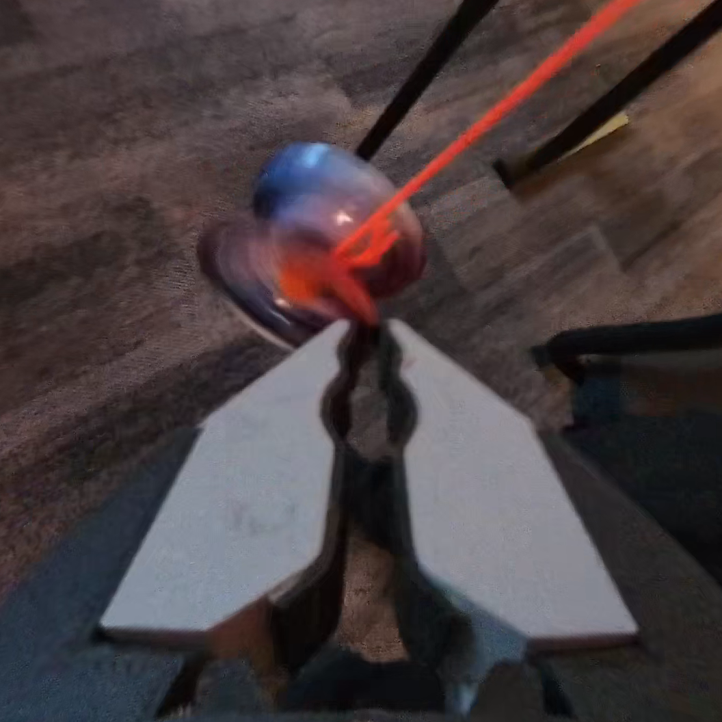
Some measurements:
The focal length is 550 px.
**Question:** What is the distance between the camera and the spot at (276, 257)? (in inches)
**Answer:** 5.4 inches.

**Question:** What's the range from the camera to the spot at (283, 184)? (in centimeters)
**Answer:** 14.7 centimeters.

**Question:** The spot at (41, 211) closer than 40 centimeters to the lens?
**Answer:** No.

